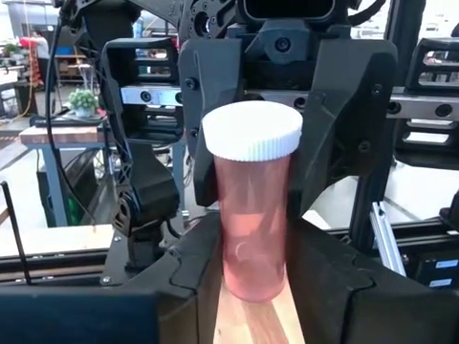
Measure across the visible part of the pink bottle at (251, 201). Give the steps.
Real size ≈ 6.4 cm
Edge pixels: (251, 101), (251, 301)
Size in the image = 301 − 101 = 200 px
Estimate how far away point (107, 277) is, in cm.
43.5
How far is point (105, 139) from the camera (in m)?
1.326
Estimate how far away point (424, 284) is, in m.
0.555
